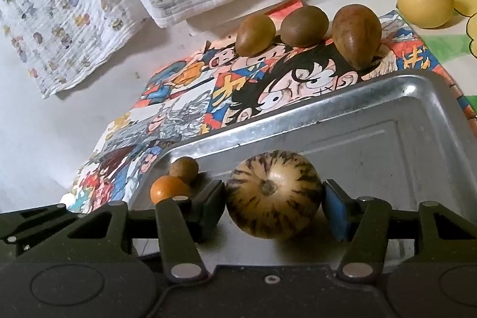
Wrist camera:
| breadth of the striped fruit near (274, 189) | 1.7 inches. |
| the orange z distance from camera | 9.1 inches. |
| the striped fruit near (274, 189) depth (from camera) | 4.9 inches. |
